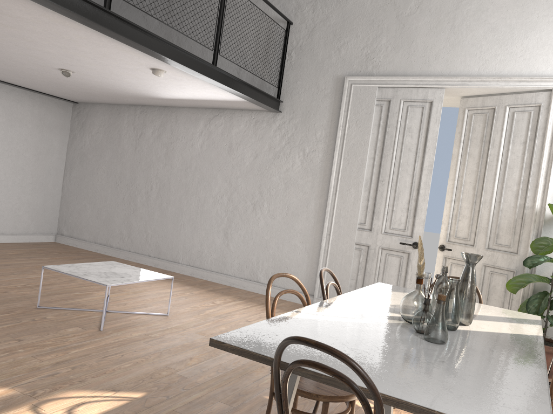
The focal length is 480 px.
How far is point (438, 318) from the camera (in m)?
2.08
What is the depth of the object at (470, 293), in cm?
258.6
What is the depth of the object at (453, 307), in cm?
241.9
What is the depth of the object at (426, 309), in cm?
225.7
